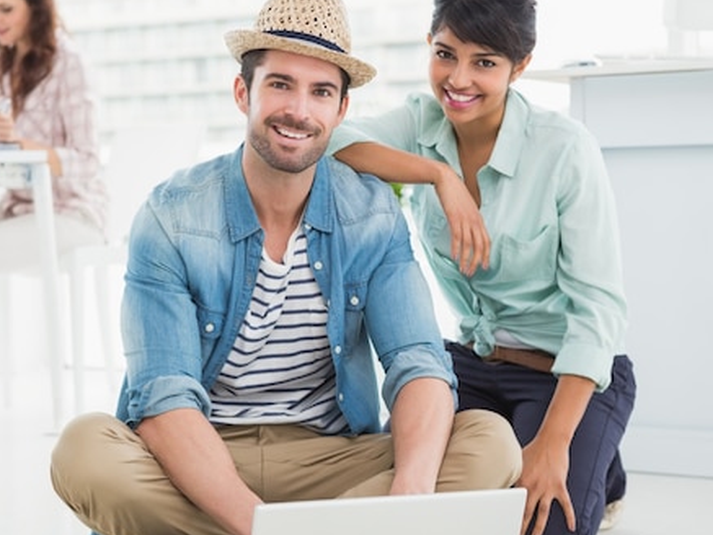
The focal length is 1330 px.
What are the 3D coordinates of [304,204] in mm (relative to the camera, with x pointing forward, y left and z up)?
(2002, 79, 95)

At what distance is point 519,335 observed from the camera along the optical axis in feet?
7.79

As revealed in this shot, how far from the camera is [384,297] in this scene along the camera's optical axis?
199 centimetres

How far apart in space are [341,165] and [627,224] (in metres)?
1.06

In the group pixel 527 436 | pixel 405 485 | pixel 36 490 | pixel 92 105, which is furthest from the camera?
pixel 92 105

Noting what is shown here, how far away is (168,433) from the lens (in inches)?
71.2

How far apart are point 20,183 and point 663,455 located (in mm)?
1746

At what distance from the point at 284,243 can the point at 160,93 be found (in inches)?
113

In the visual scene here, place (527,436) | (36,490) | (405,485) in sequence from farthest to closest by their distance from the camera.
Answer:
(36,490) → (527,436) → (405,485)

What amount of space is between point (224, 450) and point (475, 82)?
0.76 m

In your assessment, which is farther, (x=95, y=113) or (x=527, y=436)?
(x=95, y=113)

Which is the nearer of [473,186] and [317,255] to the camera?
[317,255]

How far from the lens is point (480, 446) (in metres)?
1.88

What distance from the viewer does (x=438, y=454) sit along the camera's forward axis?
1839mm

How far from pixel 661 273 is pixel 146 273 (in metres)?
1.41

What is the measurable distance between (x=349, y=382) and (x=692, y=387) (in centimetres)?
116

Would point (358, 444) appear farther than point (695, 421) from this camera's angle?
No

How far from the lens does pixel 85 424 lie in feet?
6.17

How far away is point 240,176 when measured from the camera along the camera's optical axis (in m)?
1.97

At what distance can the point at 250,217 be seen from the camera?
194 centimetres

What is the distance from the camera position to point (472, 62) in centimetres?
217

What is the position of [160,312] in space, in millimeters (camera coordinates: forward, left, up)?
(1875, 277, -64)

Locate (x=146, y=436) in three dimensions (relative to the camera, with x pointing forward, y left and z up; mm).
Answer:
(1850, 294, -236)
